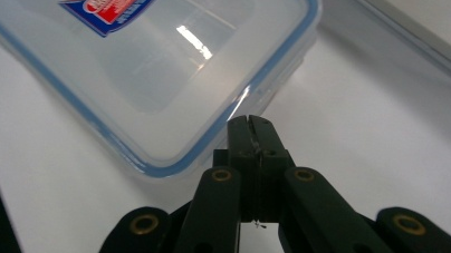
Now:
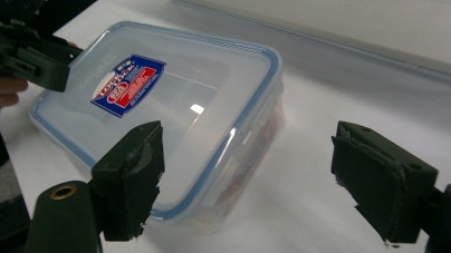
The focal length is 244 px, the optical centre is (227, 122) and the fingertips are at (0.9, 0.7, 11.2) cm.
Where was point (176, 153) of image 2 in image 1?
[177, 101]
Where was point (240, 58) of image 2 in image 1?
out of view
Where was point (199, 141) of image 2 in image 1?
[206, 92]
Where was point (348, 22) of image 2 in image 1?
out of view
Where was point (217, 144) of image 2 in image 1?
[227, 99]
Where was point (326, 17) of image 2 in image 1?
out of view
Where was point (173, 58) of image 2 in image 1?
out of view
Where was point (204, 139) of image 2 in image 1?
[213, 90]
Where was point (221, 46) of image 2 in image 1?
out of view
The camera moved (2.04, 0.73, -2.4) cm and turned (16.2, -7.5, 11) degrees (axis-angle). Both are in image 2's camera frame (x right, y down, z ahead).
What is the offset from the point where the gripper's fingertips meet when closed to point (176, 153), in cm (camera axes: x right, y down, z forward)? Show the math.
Same point in image 1: (177, 101)
Lens distortion: small
With the camera's turn undone = (177, 101) rotated by (-16.2, 7.5, -11) degrees = (213, 177)
Shift in x = 213 − 176 = 37 px
Pixels from centre = 213 − 227 = -14 px
Depth = (focal length × move right − pixels from centre × move ahead) ÷ shift = (244 × 2.04 − (-14) × (-2.4)) ÷ 37 = (497.76 − 33.6) ÷ 37 = 464.16 ÷ 37 = 12.5 cm
Right of the camera = (x − centre x) × depth ÷ focal length = (176 − 227) × 12.5 ÷ 244 = -2.6 cm
Down from the camera = (y − centre y) × depth ÷ focal length = (153 − 122) × 12.5 ÷ 244 = 1.6 cm
Offset = (right, down, depth) − fingertips = (-2.6, 1.6, 12.5) − (0.9, 0.7, 11.2) = (-3.5, 0.9, 1.3) cm
Between the fingers? maybe
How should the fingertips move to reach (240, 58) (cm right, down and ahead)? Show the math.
Same point in image 1: out of view, so can't triangulate
Estimated depth ≈ 15.8 cm
Right of the camera = (x − centre x) × depth ÷ focal length = (240 − 227) × 15.8 ÷ 244 = 0.8 cm
Down from the camera = (y − centre y) × depth ÷ focal length = (58 − 122) × 15.8 ÷ 244 = -4.1 cm
Offset = (right, down, depth) − fingertips = (0.8, -4.1, 15.8) − (0.9, 0.7, 11.2) = (-0.1, -4.8, 4.6) cm
Between the fingers? no
